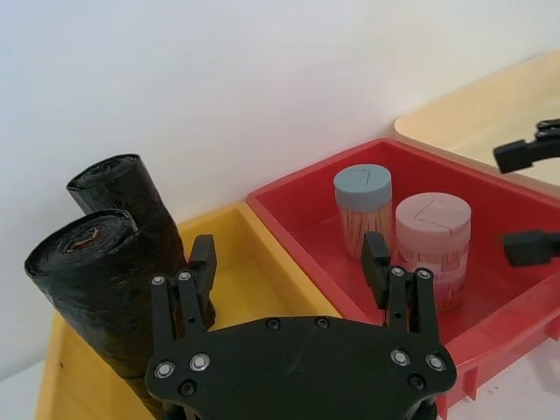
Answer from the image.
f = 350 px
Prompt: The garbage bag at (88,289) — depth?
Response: About 14.4cm.

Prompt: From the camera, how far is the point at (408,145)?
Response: It's about 38.5cm away.

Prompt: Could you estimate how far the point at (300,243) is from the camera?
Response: That's 39.5cm.

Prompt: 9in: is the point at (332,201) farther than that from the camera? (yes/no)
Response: yes

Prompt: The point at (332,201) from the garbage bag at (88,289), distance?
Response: approx 30.8cm

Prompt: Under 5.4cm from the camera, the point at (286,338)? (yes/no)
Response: no

